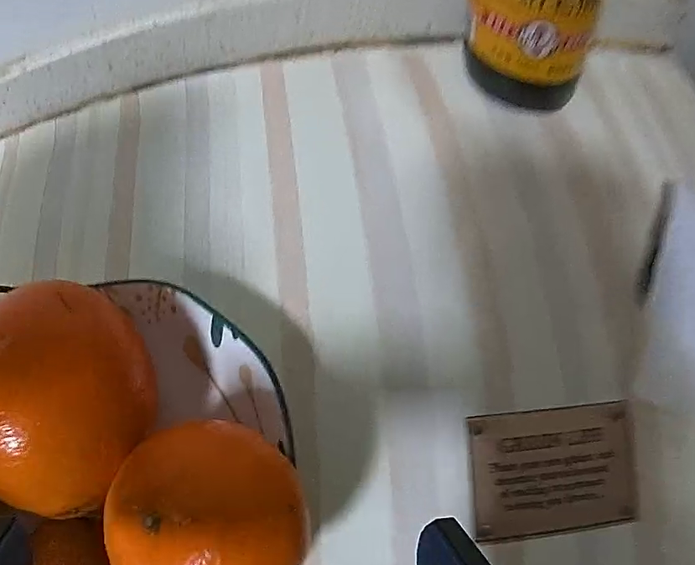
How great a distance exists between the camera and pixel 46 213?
0.805 ft

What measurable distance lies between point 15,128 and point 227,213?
0.565 ft

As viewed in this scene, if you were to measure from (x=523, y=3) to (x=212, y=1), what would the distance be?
0.155m

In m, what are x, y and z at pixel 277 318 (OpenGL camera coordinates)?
(-0.029, -0.015, -0.212)

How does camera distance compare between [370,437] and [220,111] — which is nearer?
[370,437]

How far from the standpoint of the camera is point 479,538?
6.86 inches

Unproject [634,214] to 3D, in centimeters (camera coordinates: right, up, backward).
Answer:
(14.3, 3.9, -22.8)

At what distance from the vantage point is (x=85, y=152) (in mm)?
259

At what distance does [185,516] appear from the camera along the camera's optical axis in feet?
0.380

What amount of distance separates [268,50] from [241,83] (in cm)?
2.6

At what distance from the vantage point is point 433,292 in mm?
214

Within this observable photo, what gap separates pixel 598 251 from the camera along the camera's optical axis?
220mm

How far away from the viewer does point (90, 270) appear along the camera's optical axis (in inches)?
8.98

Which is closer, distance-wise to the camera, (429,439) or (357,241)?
(429,439)

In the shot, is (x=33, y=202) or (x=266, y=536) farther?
(x=33, y=202)

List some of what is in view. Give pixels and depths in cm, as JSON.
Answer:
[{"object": "small orange", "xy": [206, 524], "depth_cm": 11.5}]

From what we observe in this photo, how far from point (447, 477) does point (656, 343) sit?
104 mm

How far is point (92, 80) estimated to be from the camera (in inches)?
10.33
